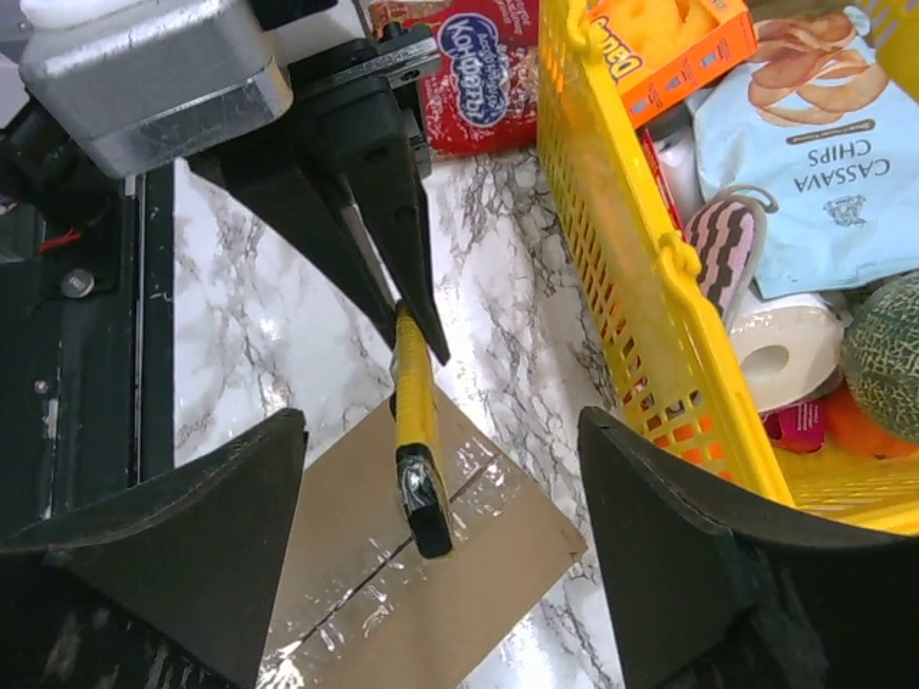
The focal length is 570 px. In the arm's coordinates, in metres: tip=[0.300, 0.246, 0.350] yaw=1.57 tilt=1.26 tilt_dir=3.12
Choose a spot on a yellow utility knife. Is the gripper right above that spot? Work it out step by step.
Yellow utility knife: at (422, 491)
Going straight down, the gripper lands at: (440, 433)
Error right in the image ~ -0.005 m
Error up in the image ~ -0.018 m
Image right, in the arm's axes = (cos(yaw), sin(yaw)) = (cos(1.57), sin(1.57)) = (0.001, 1.000)
Image up, in the arm's axes = (-sin(yaw), cos(yaw)) = (-1.000, 0.001)
Move = error right * image right + error up * image up = -0.005 * (0.001, 1.000) + (-0.018) * (-1.000, 0.001) = (0.018, -0.005) m
Goal = tip + move = (0.300, 0.246) + (0.018, -0.005) = (0.318, 0.241) m
Distance to move = sqrt(0.018**2 + (-0.005)**2) = 0.019 m
Lined up (within 0.02 m)? 0.019 < 0.02, so yes
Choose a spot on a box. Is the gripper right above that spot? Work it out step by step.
Box: at (649, 92)
Going straight down, the gripper lands at: (440, 433)
Error right in the image ~ 0.150 m
Error up in the image ~ 0.286 m
Image right, in the arm's axes = (cos(yaw), sin(yaw)) = (cos(1.57), sin(1.57)) = (0.001, 1.000)
Image up, in the arm's axes = (-sin(yaw), cos(yaw)) = (-1.000, 0.001)
Move = error right * image right + error up * image up = 0.150 * (0.001, 1.000) + 0.286 * (-1.000, 0.001) = (-0.286, 0.150) m
Goal = tip + move = (0.300, 0.246) + (-0.286, 0.150) = (0.014, 0.396) m
Distance to move = sqrt((-0.286)**2 + 0.150**2) = 0.323 m
Lined up (within 0.02 m)? 0.323 >= 0.02, so no
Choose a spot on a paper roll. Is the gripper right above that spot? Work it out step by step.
Paper roll: at (786, 338)
Going straight down, the gripper lands at: (440, 433)
Error right in the image ~ 0.234 m
Error up in the image ~ 0.109 m
Image right, in the arm's axes = (cos(yaw), sin(yaw)) = (cos(1.57), sin(1.57)) = (0.001, 1.000)
Image up, in the arm's axes = (-sin(yaw), cos(yaw)) = (-1.000, 0.001)
Move = error right * image right + error up * image up = 0.234 * (0.001, 1.000) + 0.109 * (-1.000, 0.001) = (-0.109, 0.234) m
Goal = tip + move = (0.300, 0.246) + (-0.109, 0.234) = (0.191, 0.480) m
Distance to move = sqrt((-0.109)**2 + 0.234**2) = 0.258 m
Lined up (within 0.02 m)? 0.258 >= 0.02, so no
